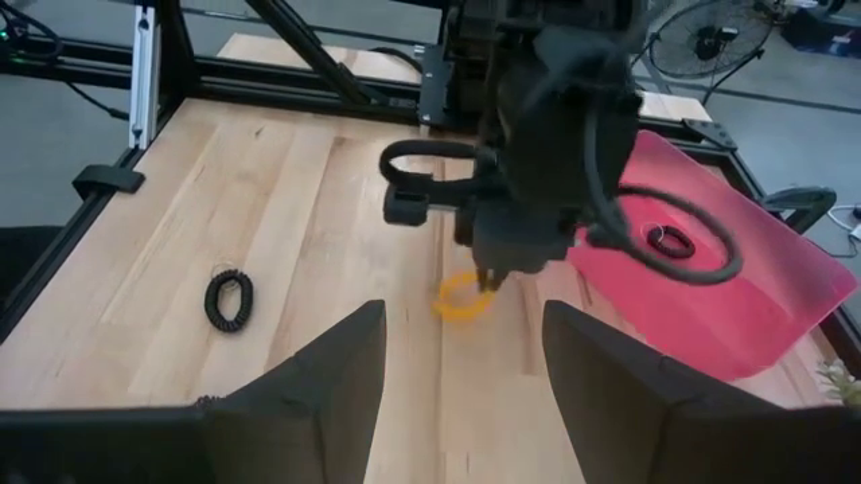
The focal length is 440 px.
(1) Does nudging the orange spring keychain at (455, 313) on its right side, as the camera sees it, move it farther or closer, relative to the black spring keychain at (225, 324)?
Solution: closer
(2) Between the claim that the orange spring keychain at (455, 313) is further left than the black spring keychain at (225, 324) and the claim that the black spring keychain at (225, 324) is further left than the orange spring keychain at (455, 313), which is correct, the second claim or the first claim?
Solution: the second claim
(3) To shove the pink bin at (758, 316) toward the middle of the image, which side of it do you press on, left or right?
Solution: right
